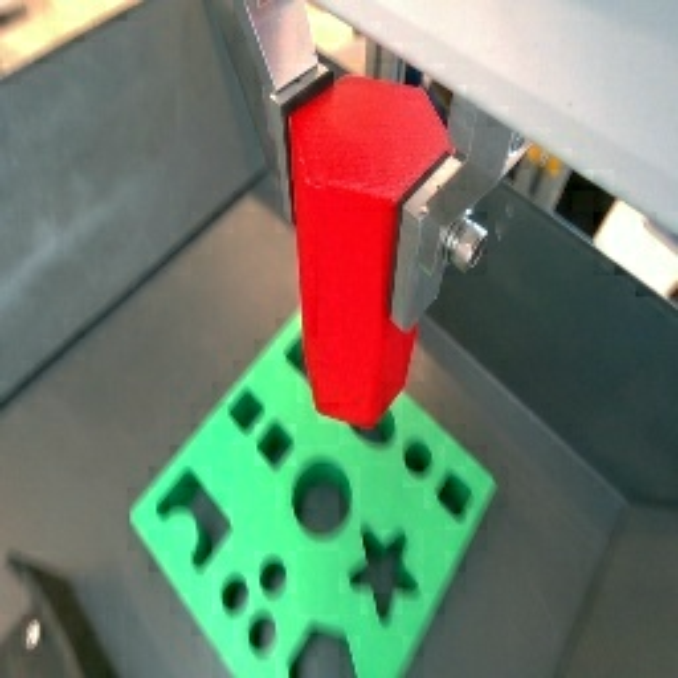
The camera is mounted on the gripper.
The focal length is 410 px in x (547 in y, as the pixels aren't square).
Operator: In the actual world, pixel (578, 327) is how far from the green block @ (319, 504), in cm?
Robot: 26.6 cm
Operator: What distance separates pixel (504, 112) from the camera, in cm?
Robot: 7.8 cm
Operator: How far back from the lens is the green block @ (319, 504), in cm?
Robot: 40.2 cm
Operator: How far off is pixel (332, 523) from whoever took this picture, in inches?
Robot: 15.6 in
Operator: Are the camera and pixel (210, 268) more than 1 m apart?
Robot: nope
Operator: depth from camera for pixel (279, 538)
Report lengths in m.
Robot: 0.348 m
